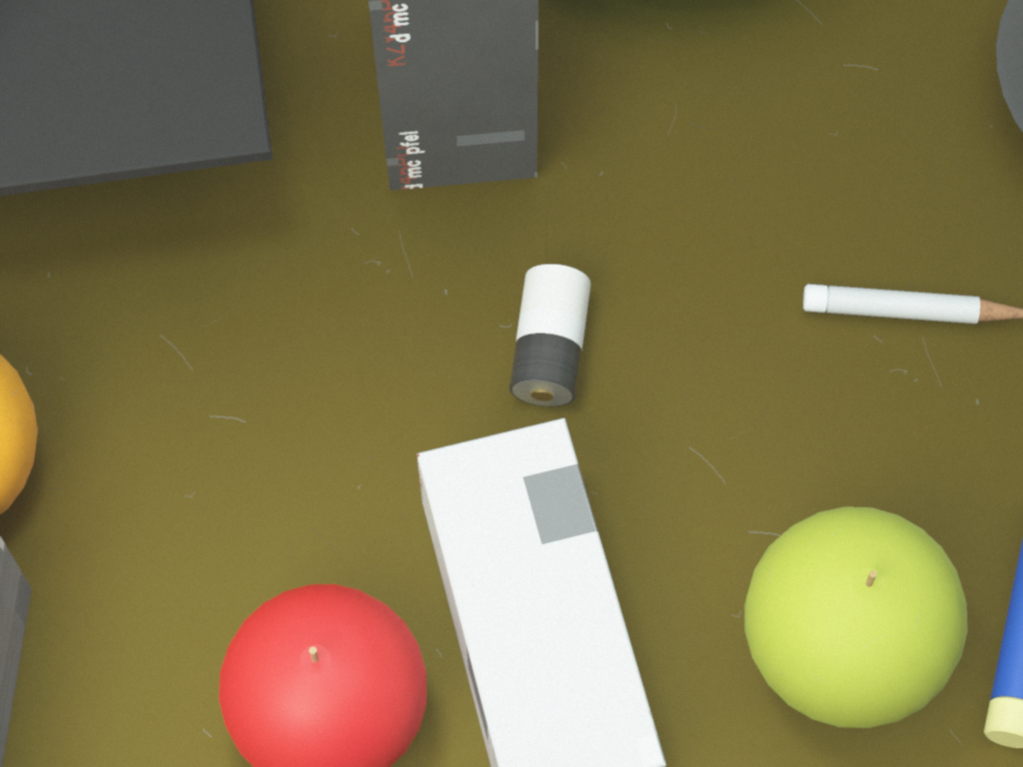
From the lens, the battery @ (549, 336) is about 88.1 cm away.
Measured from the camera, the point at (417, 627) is 86.0 cm away.
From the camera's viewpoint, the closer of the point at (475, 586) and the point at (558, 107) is the point at (475, 586).
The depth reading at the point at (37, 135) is 85.8 cm.
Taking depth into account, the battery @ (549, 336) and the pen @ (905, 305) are 14.3 cm apart.
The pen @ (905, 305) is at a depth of 90.3 cm.
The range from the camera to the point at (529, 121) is 89.7 cm.
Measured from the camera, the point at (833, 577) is 79.2 cm away.
